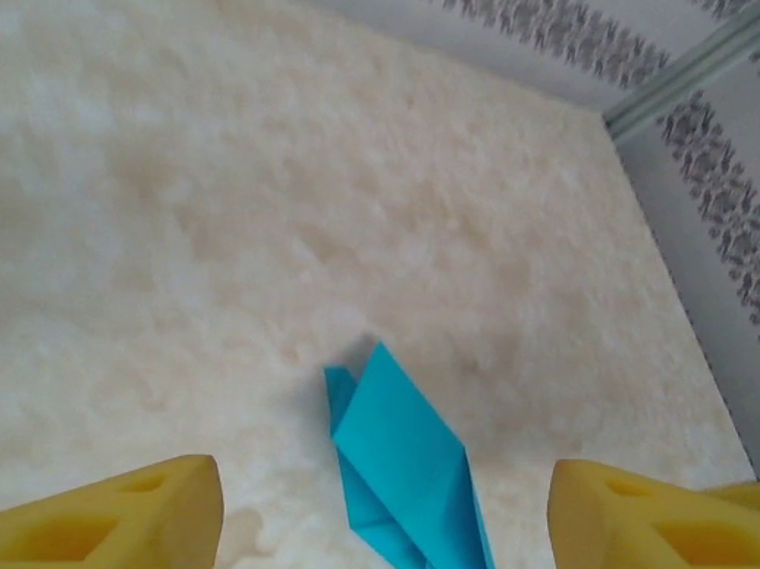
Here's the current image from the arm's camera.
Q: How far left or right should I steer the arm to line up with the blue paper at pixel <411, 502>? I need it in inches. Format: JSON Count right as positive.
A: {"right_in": 0.6}
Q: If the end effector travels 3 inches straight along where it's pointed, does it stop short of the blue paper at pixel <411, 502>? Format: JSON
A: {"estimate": true}
